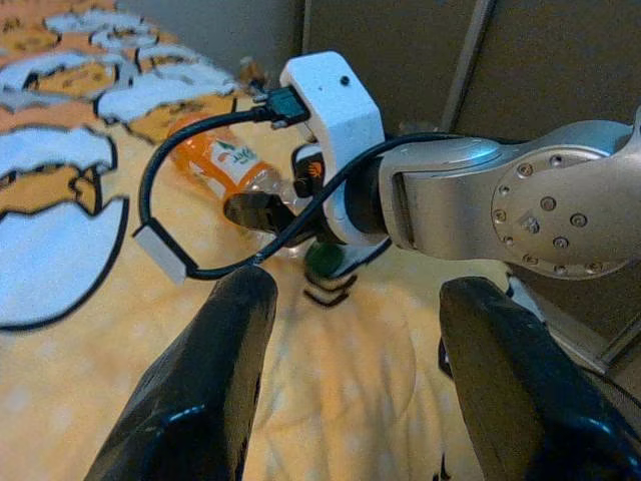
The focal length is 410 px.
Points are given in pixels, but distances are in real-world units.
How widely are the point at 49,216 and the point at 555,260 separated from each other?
31.1cm

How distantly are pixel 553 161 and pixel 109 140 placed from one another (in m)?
0.355

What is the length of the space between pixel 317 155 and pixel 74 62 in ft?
1.458

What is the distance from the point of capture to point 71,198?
30.1cm

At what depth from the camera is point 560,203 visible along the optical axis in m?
0.151

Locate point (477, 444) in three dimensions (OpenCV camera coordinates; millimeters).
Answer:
(32, 42, 83)

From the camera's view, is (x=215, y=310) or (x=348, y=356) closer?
(x=215, y=310)

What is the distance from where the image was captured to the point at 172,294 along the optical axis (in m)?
0.248

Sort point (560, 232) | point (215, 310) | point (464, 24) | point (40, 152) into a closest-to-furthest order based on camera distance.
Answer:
point (215, 310) < point (560, 232) < point (40, 152) < point (464, 24)

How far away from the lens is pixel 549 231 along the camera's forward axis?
0.157 m

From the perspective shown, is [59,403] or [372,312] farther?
[372,312]

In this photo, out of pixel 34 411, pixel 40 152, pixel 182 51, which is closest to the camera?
pixel 34 411

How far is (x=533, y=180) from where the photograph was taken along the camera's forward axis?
154 mm

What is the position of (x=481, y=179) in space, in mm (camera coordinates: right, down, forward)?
(65, -25, 167)

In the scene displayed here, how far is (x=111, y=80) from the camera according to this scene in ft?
1.535

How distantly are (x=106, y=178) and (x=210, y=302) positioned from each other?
291 mm

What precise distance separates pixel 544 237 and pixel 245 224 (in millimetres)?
186

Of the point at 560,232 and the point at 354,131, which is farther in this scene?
the point at 354,131

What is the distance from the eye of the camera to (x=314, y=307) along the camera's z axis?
0.844ft

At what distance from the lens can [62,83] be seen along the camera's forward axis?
455mm

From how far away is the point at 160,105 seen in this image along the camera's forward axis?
425mm

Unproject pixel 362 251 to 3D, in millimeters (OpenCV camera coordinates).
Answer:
(28, 8, 290)

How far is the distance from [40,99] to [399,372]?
0.443 m
